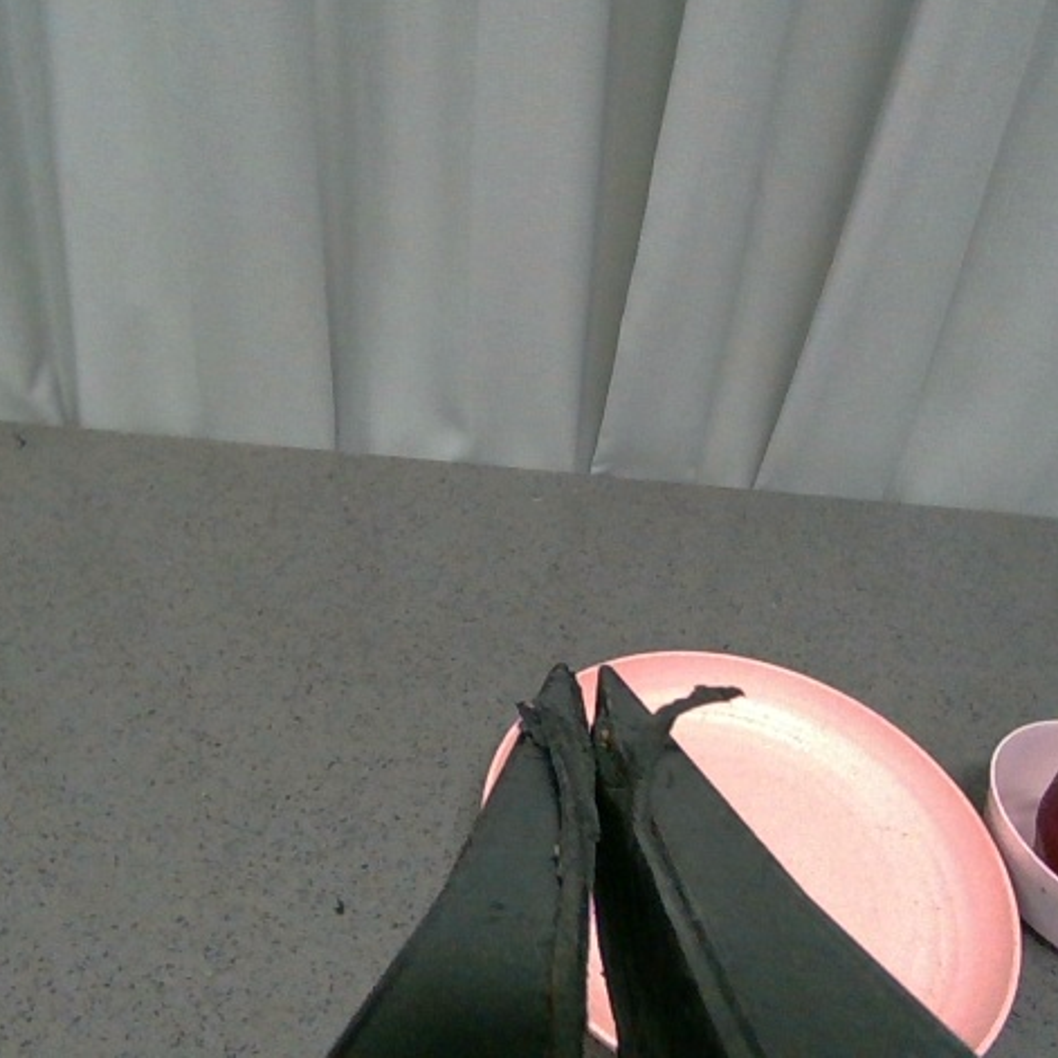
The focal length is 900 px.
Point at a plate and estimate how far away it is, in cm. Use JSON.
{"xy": [863, 821], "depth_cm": 42.6}
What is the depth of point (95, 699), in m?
0.480
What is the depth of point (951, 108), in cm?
53.0
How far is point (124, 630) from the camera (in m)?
0.527
